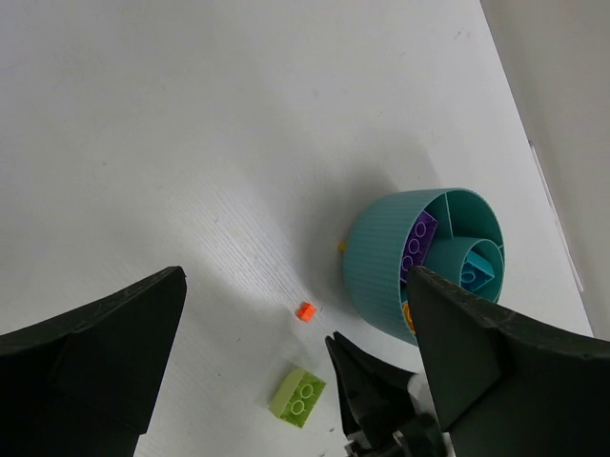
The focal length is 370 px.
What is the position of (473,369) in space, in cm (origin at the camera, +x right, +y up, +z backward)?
(4.0, -3.3, -9.0)

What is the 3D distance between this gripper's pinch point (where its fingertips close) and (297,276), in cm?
20.6

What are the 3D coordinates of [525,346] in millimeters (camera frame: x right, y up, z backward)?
(41, -21, -69)

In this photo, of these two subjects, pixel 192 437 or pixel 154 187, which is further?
pixel 192 437

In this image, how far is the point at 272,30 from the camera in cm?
32.6

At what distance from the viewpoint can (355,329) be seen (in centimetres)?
39.6

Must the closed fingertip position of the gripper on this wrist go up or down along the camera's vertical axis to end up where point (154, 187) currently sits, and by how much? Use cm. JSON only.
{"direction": "up", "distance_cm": 5.2}

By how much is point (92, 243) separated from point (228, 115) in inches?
5.67

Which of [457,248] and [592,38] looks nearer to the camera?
[457,248]

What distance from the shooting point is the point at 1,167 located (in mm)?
233

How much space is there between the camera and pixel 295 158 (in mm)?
346

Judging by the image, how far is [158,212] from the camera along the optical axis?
0.285 m

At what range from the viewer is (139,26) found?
270 millimetres

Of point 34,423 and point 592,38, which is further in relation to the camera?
point 592,38

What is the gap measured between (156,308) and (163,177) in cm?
18.5

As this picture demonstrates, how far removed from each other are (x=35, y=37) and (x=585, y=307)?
2.978 ft

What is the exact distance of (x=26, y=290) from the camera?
244mm

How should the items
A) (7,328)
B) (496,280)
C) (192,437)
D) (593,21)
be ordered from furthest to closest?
(593,21), (496,280), (192,437), (7,328)

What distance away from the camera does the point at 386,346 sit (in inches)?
16.62

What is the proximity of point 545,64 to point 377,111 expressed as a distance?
29.1 cm

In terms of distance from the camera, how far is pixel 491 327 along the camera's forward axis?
0.272 feet

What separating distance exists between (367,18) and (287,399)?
38.2 cm

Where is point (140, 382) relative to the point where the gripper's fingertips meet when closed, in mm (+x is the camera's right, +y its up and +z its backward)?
(-45, -29, 37)

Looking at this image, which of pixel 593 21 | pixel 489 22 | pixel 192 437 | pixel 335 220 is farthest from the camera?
pixel 489 22

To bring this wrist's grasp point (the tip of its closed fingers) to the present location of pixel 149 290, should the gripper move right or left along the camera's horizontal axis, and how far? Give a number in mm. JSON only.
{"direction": "left", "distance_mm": 45}

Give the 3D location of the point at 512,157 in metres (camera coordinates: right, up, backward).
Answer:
(0.296, 0.110, -0.535)

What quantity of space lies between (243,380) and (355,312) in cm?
13.5
